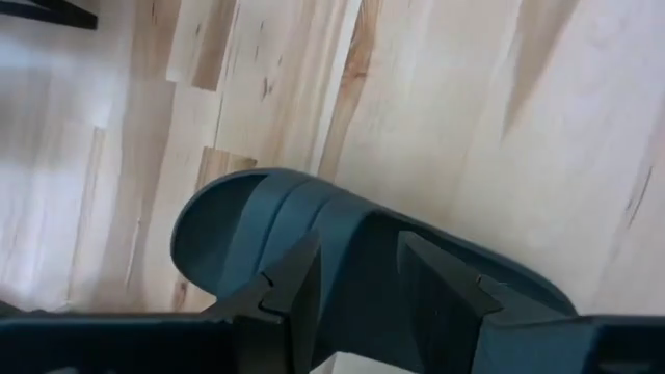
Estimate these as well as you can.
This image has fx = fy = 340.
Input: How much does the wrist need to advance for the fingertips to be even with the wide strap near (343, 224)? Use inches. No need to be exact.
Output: 2
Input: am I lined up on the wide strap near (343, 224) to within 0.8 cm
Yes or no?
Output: No.
